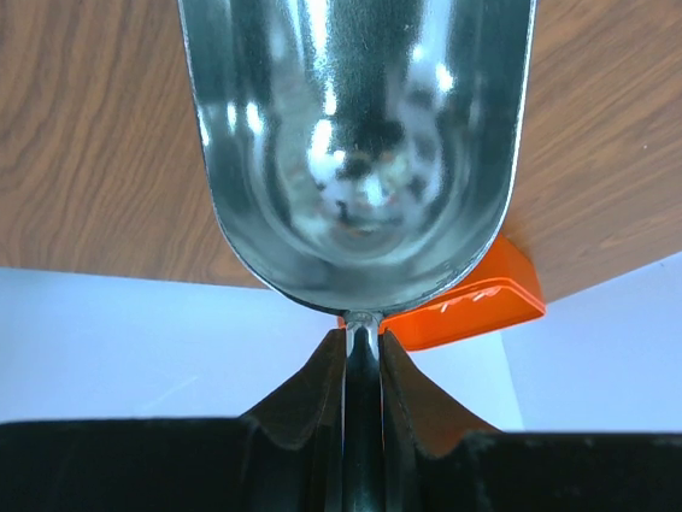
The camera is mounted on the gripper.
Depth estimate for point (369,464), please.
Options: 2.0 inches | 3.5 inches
3.5 inches
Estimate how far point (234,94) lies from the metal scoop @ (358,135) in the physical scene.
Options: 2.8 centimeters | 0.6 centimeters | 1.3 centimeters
2.8 centimeters
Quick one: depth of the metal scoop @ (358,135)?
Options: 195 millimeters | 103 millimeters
103 millimeters
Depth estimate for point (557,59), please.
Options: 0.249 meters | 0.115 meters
0.249 meters
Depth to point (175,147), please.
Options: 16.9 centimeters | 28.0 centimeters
28.0 centimeters
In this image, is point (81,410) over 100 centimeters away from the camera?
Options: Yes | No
No
